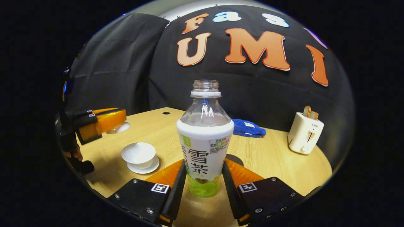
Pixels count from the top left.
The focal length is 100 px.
<question>Quick one: depth of point (172, 56)?
1: 12.8 in 2: 25.4 in 3: 6.4 in 4: 50.4 in</question>
<answer>2</answer>
<question>What's the z-distance of point (148, 49) from the camera?
1: 3.9 in 2: 7.5 in 3: 14.2 in 4: 26.9 in</question>
<answer>4</answer>
<question>So how far away from us is point (166, 60) in this picture?
1: 17.7 in 2: 65.8 in 3: 42.5 in 4: 27.4 in</question>
<answer>4</answer>
